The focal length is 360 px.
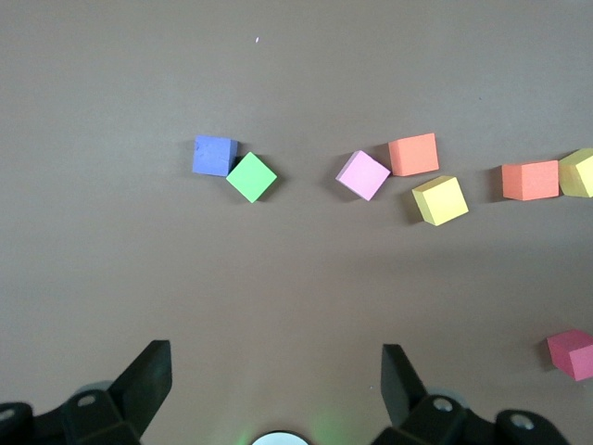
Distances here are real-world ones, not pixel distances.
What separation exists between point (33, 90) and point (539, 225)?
94.7cm

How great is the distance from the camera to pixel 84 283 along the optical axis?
0.684 metres

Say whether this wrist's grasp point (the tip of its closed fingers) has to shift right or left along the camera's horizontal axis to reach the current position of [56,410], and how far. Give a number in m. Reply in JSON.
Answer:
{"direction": "left", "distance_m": 0.061}

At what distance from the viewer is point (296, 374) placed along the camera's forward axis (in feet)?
2.336

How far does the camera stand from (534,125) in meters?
0.635

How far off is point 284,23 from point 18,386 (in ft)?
2.842

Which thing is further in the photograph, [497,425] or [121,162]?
[121,162]

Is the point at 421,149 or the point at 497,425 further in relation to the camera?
the point at 421,149

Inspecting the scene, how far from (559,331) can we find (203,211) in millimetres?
724

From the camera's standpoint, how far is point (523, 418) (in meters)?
0.096

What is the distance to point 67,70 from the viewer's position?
62.2 cm

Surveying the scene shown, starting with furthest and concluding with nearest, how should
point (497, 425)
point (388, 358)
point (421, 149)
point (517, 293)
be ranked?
point (517, 293) → point (421, 149) → point (388, 358) → point (497, 425)

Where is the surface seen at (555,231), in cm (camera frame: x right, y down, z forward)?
(47.9, 0.9, 66.5)

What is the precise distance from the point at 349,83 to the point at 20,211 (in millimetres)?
647

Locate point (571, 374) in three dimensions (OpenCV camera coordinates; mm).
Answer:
(497, 270, 652)

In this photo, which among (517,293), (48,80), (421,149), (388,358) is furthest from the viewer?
(517,293)

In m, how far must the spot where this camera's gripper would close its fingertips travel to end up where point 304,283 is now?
0.520

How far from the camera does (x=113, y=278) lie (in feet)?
2.237

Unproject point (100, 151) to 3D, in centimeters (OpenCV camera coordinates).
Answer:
(-35.9, -13.5, 64.4)

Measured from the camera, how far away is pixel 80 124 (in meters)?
0.636

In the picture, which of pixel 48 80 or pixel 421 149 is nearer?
pixel 421 149

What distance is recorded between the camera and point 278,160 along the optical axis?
2.122 ft

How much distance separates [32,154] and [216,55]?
37.9cm

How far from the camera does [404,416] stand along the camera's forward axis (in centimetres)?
11.7

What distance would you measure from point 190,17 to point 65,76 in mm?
244

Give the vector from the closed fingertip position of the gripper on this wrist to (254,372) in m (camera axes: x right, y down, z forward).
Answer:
(-0.079, 0.227, 0.547)

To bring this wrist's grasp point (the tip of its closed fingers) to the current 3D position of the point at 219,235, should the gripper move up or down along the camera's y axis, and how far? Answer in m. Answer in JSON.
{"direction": "up", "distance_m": 0.045}
